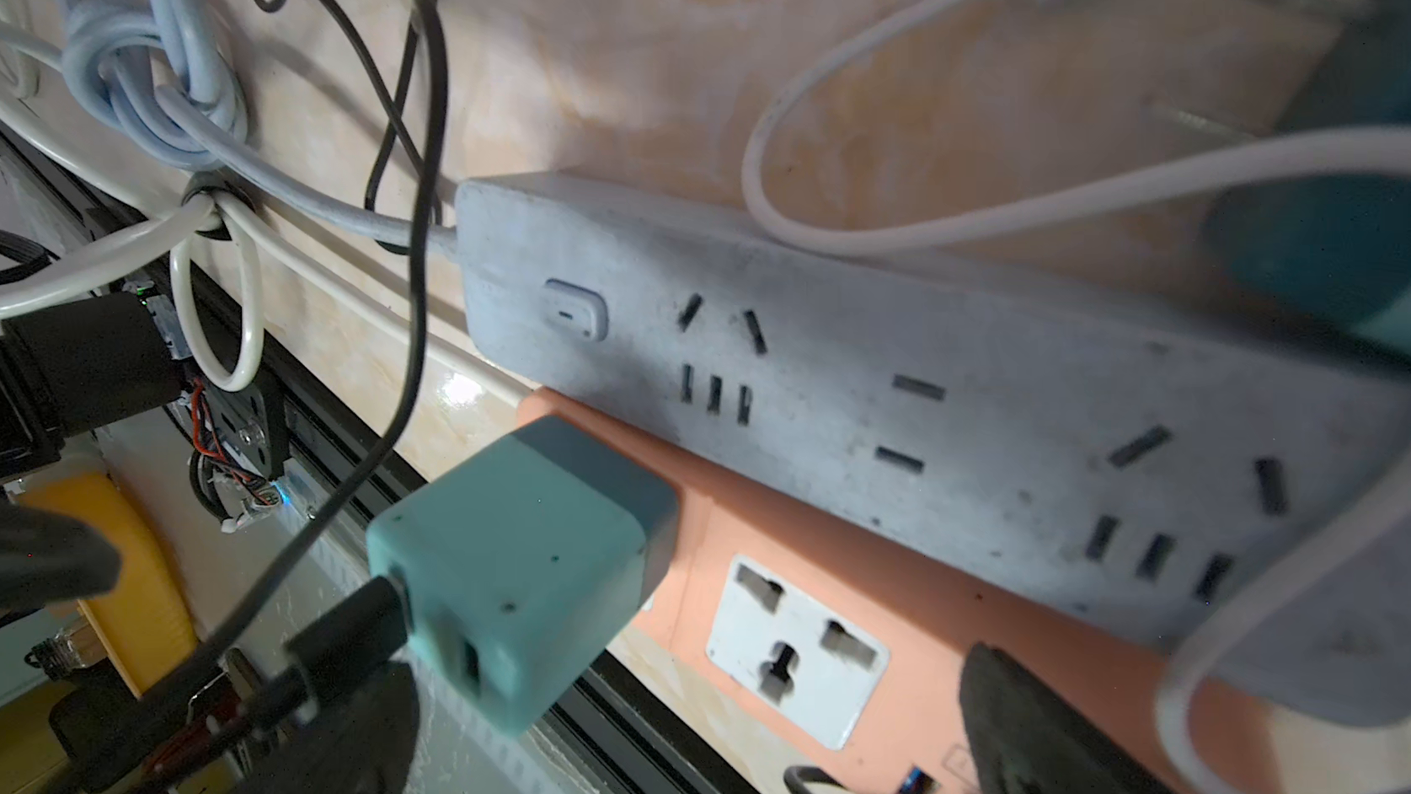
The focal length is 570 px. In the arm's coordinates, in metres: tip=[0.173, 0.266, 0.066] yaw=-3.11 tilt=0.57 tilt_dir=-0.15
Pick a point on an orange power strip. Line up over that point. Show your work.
Orange power strip: pixel (860, 547)
Spot straight below the gripper: (767, 588)
Error right in the picture ~ 0.015 m
Error up in the picture ~ 0.012 m
Picture right, in the arm's axes = (cos(yaw), sin(yaw)) = (cos(-3.11), sin(-3.11)) = (-1.000, -0.032)
Picture up, in the arm's axes = (-sin(yaw), cos(yaw)) = (0.032, -1.000)
Move = error right * picture right + error up * picture up = 0.015 * (-1.000, -0.032) + 0.012 * (0.032, -1.000) = (-0.015, -0.012) m
Target = tip + move = (0.173, 0.266) + (-0.015, -0.012) = (0.158, 0.254) m
Length of the move = sqrt((-0.015)**2 + (-0.012)**2) = 0.019 m
Lined up before moving (within 0.02 m)? 0.019 < 0.02, so yes
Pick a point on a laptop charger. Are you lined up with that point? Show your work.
Laptop charger: pixel (521, 563)
Spot straight below the gripper: (767, 588)
Error right in the picture ~ -0.033 m
Error up in the picture ~ 0.016 m
Picture right, in the arm's axes = (cos(yaw), sin(yaw)) = (cos(-3.11), sin(-3.11)) = (-1.000, -0.032)
Picture up, in the arm's axes = (-sin(yaw), cos(yaw)) = (0.032, -1.000)
Move = error right * picture right + error up * picture up = -0.033 * (-1.000, -0.032) + 0.016 * (0.032, -1.000) = (0.034, -0.015) m
Target = tip + move = (0.173, 0.266) + (0.034, -0.015) = (0.207, 0.251) m
Length of the move = sqrt(0.034**2 + (-0.015)**2) = 0.037 m
Lined up (within 0.02 m)? 0.037 >= 0.02, so no
